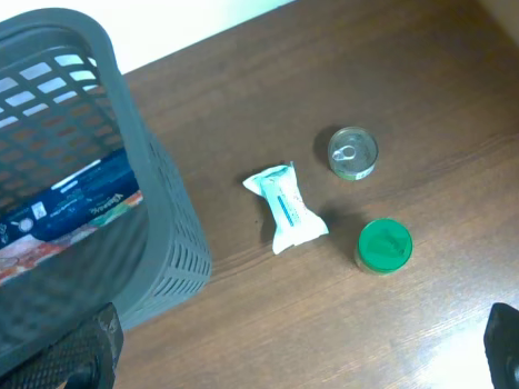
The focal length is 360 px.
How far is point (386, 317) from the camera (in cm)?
49.5
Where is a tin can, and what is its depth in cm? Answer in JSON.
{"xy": [353, 151], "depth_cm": 54.0}
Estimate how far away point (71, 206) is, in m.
0.466
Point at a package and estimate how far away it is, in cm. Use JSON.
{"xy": [93, 196], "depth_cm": 47.2}
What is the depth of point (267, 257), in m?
0.530
